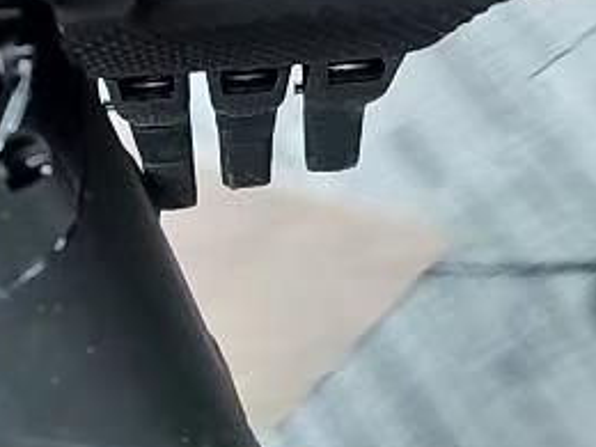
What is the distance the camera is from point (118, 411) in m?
0.071

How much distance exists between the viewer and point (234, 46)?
0.243 feet

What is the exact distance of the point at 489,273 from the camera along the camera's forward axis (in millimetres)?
629

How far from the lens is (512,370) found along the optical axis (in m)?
0.614

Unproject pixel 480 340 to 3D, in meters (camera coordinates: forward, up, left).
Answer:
(0.627, -0.099, -0.148)

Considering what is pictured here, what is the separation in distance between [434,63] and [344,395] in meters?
0.315

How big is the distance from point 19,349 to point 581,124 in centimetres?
60.9

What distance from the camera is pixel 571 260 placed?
60.6 centimetres

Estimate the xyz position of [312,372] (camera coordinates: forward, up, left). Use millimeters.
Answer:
(574, -121, -10)

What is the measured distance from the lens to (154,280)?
0.075 metres

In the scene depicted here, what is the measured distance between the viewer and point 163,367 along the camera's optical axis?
0.247 feet

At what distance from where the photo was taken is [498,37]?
64.8 centimetres

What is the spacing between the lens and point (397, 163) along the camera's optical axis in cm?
67.3

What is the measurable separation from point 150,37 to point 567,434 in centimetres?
59.6

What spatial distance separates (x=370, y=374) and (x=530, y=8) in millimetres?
343

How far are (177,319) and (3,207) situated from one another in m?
0.027

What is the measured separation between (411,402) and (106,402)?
1.979 feet

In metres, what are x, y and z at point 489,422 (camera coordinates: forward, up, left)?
(0.616, -0.166, -0.153)
